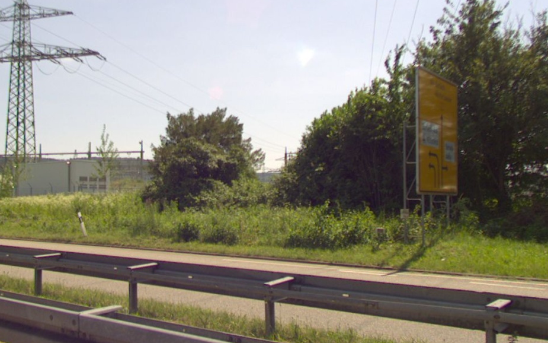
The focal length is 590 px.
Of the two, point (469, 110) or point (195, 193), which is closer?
point (469, 110)

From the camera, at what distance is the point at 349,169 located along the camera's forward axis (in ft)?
87.6

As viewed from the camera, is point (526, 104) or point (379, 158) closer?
point (526, 104)

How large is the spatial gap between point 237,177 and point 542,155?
14.6 metres

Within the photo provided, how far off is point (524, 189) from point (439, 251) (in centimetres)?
998

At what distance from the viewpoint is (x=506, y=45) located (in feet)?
75.9

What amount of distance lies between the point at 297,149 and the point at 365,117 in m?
4.26

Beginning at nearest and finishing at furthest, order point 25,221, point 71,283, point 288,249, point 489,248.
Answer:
point 71,283 < point 489,248 < point 288,249 < point 25,221

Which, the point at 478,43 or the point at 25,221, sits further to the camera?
the point at 25,221

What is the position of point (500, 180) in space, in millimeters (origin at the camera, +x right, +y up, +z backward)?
(8839, -377, -25401)

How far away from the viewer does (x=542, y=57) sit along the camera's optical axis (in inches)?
962

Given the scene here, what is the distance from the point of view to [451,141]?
756 inches

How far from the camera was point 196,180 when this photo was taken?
105 ft

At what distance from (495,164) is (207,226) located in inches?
494

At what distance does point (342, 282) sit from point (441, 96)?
8252 millimetres

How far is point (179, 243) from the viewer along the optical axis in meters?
20.3

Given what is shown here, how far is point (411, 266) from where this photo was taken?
50.6ft

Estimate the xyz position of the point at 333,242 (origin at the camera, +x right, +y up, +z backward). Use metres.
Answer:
(1.69, -2.03, -17.80)

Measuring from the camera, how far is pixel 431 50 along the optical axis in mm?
25807

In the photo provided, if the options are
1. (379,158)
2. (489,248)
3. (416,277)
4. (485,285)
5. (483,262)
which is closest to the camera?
(485,285)

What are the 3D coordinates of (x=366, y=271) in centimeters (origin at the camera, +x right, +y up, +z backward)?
(223, -242, -1529)

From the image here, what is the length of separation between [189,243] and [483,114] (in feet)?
36.6

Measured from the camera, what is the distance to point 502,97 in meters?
22.6
